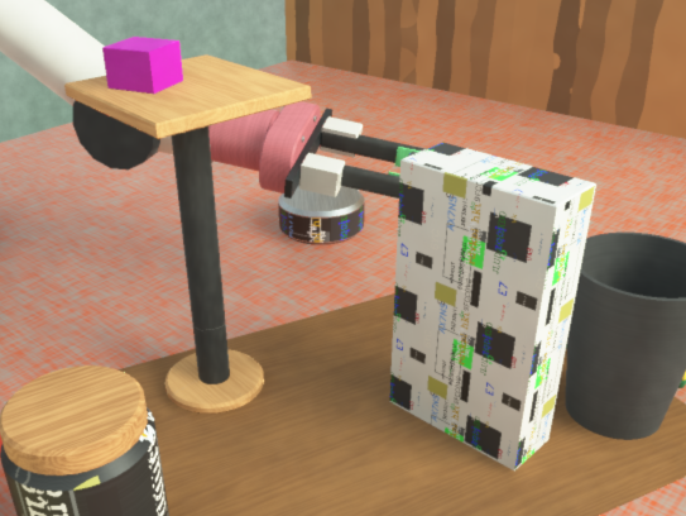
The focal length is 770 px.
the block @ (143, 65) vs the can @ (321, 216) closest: block
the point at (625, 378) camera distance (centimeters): 46.7
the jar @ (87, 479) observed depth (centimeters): 34.0
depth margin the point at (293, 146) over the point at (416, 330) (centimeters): 8.7
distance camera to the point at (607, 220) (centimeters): 79.0
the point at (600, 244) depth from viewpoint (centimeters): 50.5
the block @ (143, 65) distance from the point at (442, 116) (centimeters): 72.4
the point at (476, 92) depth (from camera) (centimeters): 117.6
